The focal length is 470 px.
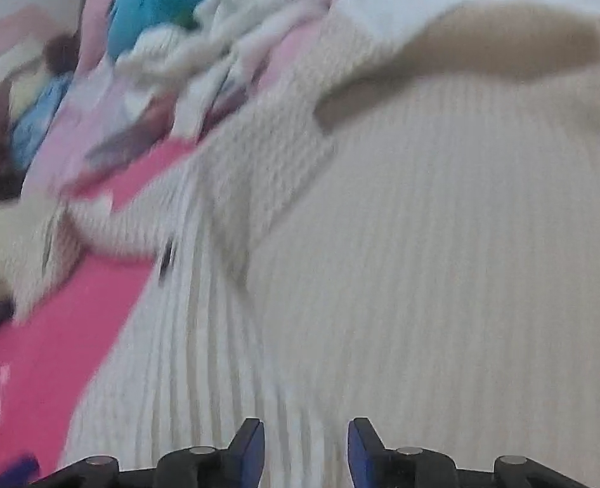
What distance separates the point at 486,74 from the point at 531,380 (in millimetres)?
294

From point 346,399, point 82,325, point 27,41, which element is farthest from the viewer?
point 27,41

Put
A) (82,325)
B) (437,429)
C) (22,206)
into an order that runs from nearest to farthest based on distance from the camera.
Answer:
(437,429), (82,325), (22,206)

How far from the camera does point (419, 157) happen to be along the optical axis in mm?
347

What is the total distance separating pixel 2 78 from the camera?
1208 mm

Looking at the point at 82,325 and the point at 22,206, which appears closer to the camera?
the point at 82,325

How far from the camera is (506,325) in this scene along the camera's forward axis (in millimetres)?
211

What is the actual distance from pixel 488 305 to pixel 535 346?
0.04 m

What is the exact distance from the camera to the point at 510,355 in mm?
199

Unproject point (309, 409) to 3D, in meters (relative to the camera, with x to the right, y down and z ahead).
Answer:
(0.005, 0.083, 0.227)

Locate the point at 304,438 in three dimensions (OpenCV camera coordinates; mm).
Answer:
(2, 93, 214)

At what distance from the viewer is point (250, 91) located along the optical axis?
0.60 metres

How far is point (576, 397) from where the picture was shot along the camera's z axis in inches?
6.55

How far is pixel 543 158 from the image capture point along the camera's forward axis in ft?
0.93

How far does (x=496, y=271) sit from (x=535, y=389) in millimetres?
76

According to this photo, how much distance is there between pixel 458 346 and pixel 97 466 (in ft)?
0.60

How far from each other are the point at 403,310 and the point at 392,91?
10.55 inches

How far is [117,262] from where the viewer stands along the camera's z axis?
0.52 m

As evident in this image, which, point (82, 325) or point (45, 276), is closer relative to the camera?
point (82, 325)

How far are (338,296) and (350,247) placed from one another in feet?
0.14

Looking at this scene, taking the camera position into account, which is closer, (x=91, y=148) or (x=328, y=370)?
(x=328, y=370)

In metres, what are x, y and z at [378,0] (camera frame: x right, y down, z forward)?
(0.079, -0.258, 0.446)

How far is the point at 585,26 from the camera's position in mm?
279
